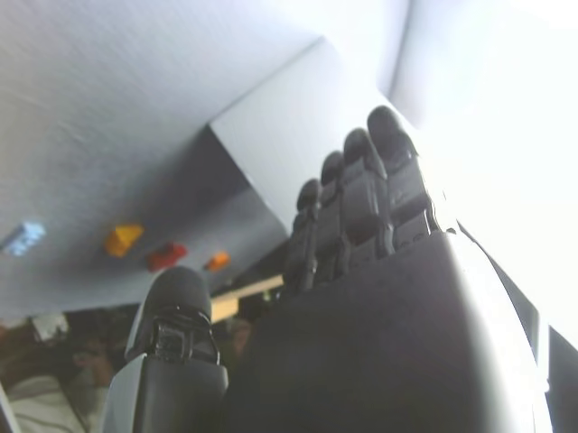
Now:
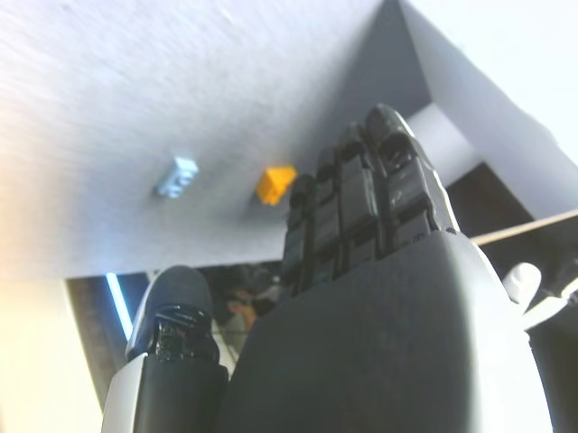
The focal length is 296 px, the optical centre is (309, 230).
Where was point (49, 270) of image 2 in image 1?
out of view
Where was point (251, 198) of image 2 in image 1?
[99, 252]
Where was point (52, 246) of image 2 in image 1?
out of view
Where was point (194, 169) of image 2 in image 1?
[42, 231]
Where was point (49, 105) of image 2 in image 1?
out of view
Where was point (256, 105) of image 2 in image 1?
[102, 187]
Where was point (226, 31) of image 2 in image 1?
[76, 147]
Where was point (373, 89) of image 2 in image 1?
[206, 175]
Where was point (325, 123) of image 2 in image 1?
[168, 195]
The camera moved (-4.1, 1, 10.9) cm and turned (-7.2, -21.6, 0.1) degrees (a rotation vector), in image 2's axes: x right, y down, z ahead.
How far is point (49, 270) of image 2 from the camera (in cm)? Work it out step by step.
Match in image 1: out of view, so can't triangulate
Estimated depth ~ 25.3 cm
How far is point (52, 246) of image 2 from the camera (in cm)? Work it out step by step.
Match in image 1: out of view, so can't triangulate
Estimated depth ~ 23.1 cm
